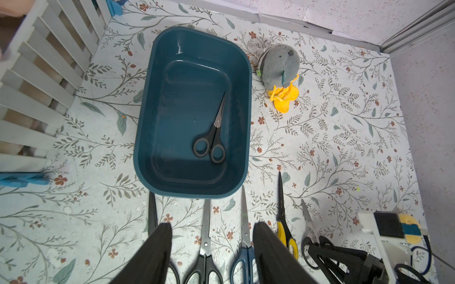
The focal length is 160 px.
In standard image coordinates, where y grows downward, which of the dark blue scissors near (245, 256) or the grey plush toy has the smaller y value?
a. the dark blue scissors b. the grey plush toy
b
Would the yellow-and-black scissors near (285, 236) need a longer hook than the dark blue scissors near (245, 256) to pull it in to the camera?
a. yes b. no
b
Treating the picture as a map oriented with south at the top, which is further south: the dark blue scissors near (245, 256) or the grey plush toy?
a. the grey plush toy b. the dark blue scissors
a
